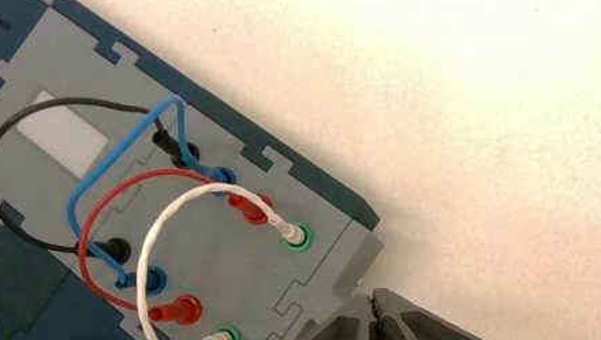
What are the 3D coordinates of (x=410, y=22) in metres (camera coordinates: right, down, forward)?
(0.066, -0.088, 0.352)

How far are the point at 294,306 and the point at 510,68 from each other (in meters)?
0.189

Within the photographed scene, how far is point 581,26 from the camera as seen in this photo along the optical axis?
0.327 meters

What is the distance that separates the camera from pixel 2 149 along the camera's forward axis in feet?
0.997

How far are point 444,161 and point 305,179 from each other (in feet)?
0.348

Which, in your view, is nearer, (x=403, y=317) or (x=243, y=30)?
(x=403, y=317)

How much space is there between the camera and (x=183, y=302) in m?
0.256

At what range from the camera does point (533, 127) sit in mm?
322

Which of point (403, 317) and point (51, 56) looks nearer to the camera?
point (403, 317)

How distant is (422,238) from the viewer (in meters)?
0.325

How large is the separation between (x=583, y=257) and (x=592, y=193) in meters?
0.035

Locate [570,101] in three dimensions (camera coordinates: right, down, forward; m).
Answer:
(0.151, -0.038, 0.320)

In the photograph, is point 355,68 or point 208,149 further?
point 355,68

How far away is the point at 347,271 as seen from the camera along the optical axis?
252mm

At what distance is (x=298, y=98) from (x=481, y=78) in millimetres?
109

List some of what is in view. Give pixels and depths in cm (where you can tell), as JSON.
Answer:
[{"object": "looped wires", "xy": [161, 225]}, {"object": "box", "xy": [85, 52], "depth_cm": 30.3}]

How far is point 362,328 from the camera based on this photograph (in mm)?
109

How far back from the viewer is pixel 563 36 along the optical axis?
328 mm
